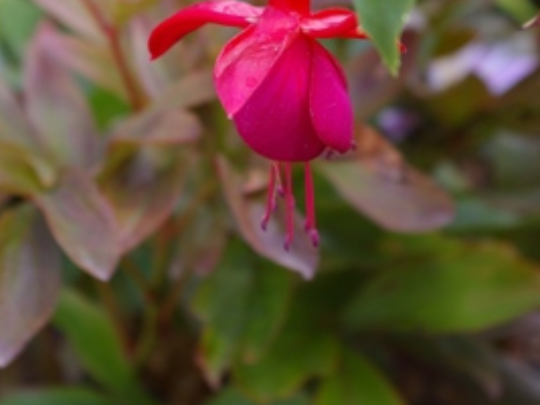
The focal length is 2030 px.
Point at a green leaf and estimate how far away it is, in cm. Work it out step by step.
Pixel: (15, 282)
Opposite edges: (1, 365), (27, 205)
Apparent span = √((27 - 1)² + (365 - 205)²) = 162 px
True span ≈ 3.1 cm
Distance = focal length × true span / apparent span = 2030 × 3.1 / 162 = 38.8 cm
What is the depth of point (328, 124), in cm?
28.8
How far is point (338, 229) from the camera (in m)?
0.48
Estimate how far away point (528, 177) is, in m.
0.53
